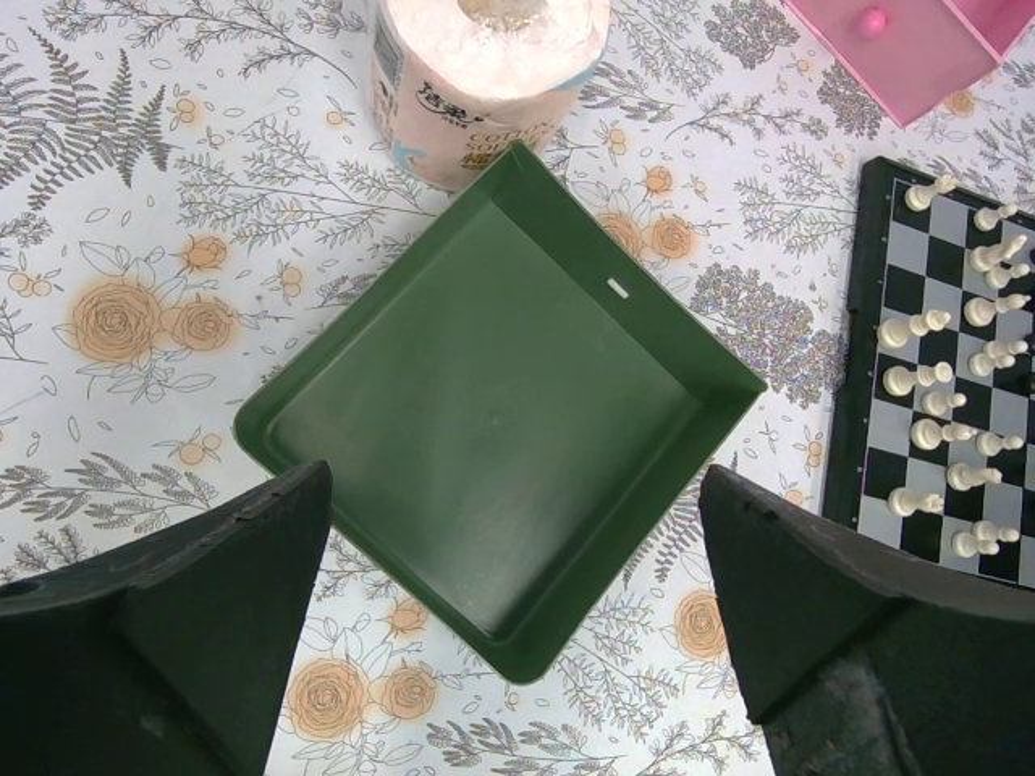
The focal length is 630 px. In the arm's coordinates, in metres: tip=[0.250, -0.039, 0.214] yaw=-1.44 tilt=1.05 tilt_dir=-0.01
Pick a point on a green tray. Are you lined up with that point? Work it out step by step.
Green tray: at (511, 404)
Going straight down, the gripper lands at: (425, 488)
Gap right in the image ≈ 0.047 m
Gap up in the image ≈ 0.048 m
Image right, in the arm's axes = (cos(yaw), sin(yaw)) = (cos(-1.44), sin(-1.44)) = (0.130, -0.991)
Image up, in the arm's axes = (-sin(yaw), cos(yaw)) = (0.991, 0.130)
Move = gap right · image right + gap up · image up = 0.047 · (0.130, -0.991) + 0.048 · (0.991, 0.130) = (0.054, -0.040) m
Target = tip + move = (0.250, -0.039) + (0.054, -0.040) = (0.304, -0.079) m
Length of the move = √(0.054² + (-0.040)²) = 0.067 m
Lined up (within 0.02 m)? 0.067 ≥ 0.02, so no
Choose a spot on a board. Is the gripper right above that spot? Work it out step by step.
Board: at (911, 267)
Going straight down, the gripper lands at: (425, 488)
Gap right in the image ≈ 0.322 m
Gap up in the image ≈ 0.152 m
Image right, in the arm's axes = (cos(yaw), sin(yaw)) = (cos(-1.44), sin(-1.44)) = (0.130, -0.991)
Image up, in the arm's axes = (-sin(yaw), cos(yaw)) = (0.991, 0.130)
Move = gap right · image right + gap up · image up = 0.322 · (0.130, -0.991) + 0.152 · (0.991, 0.130) = (0.192, -0.299) m
Target = tip + move = (0.250, -0.039) + (0.192, -0.299) = (0.442, -0.338) m
Length of the move = √(0.192² + (-0.299)²) = 0.355 m
Lined up (within 0.02 m)? 0.355 ≥ 0.02, so no
